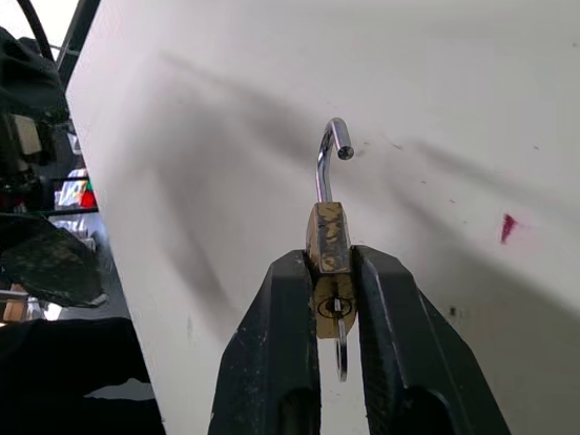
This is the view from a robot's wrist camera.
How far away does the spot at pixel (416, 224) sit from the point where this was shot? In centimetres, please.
Maybe 12.8 centimetres.
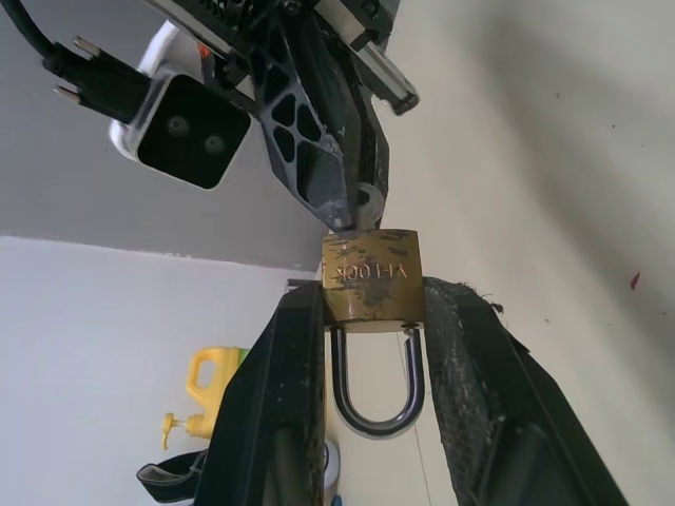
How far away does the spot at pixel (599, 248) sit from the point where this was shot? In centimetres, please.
Maybe 17.8 centimetres.
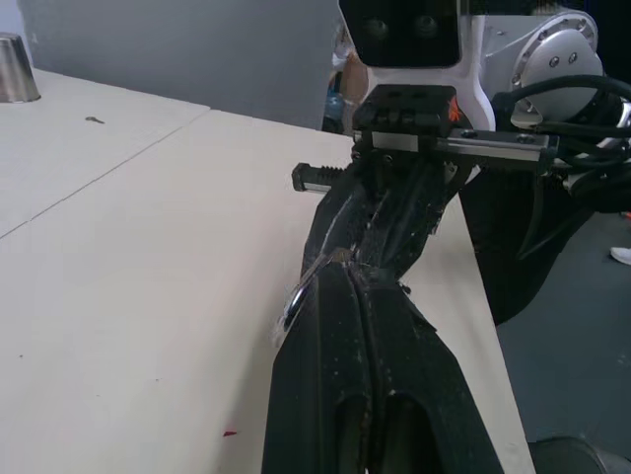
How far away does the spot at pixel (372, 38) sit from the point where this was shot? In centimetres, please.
Maybe 13.7 centimetres.
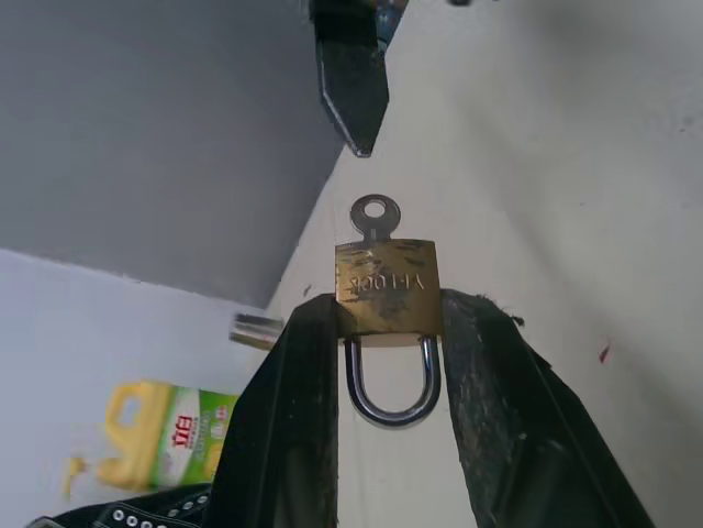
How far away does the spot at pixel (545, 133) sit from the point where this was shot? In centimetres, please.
Maybe 22.6 centimetres.
